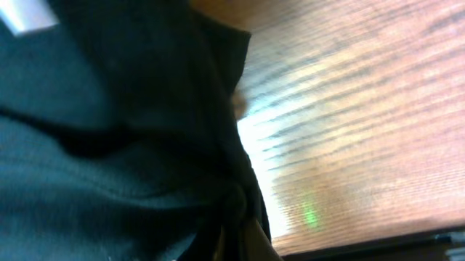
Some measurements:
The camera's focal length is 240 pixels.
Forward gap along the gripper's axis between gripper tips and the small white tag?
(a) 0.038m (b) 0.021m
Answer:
a
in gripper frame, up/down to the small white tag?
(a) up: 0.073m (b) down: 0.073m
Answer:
a
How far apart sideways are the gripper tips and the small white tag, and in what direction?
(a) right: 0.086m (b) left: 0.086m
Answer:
b
